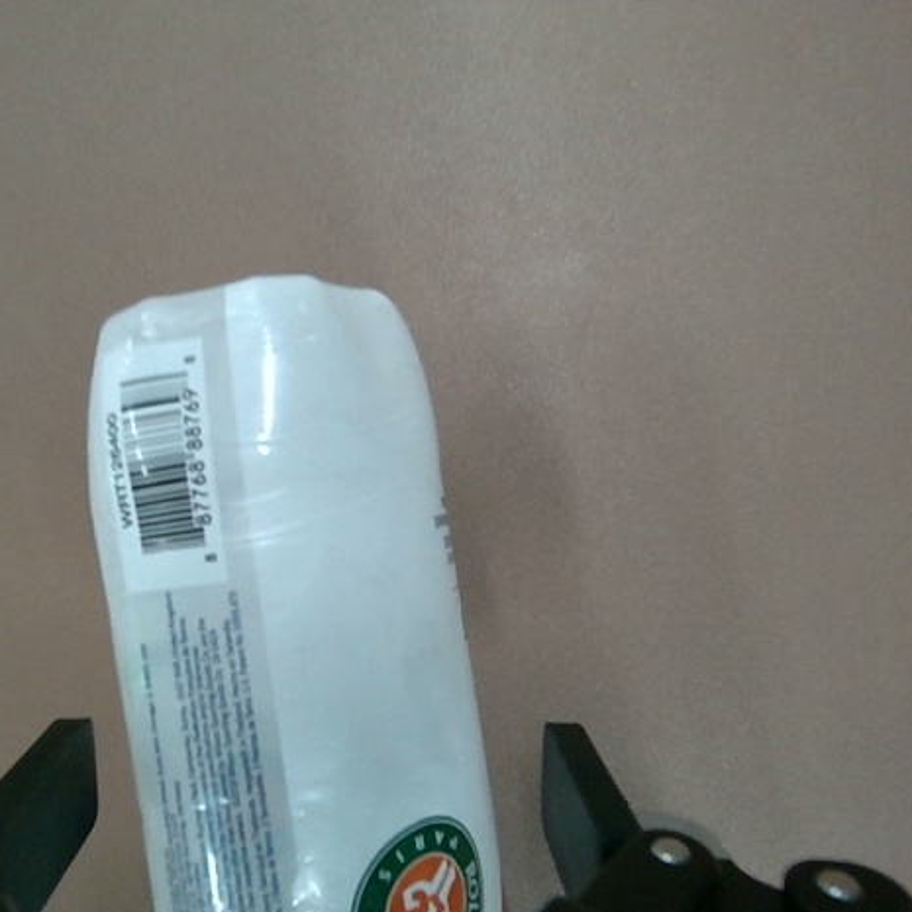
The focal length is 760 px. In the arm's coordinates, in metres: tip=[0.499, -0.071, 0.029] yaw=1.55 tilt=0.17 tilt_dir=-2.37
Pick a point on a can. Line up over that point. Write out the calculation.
Can: pixel (293, 646)
Spot straight below the gripper: (319, 766)
Error right in the image ≈ 0.003 m
Error up in the image ≈ 0.032 m
Image right, in the arm's axes = (cos(yaw), sin(yaw)) = (cos(1.55), sin(1.55)) = (0.021, 1.000)
Image up, in the arm's axes = (-sin(yaw), cos(yaw)) = (-1.000, 0.021)
Move = error right × image right + error up × image up = 0.003 × (0.021, 1.000) + 0.032 × (-1.000, 0.021) = (-0.032, 0.004) m
New position = tip + move = (0.499, -0.071) + (-0.032, 0.004) = (0.467, -0.067) m
Length of the move = √((-0.032)² + 0.004²) = 0.032 m
Lined up before the move (within 0.02 m)? 0.032 ≥ 0.02, so no
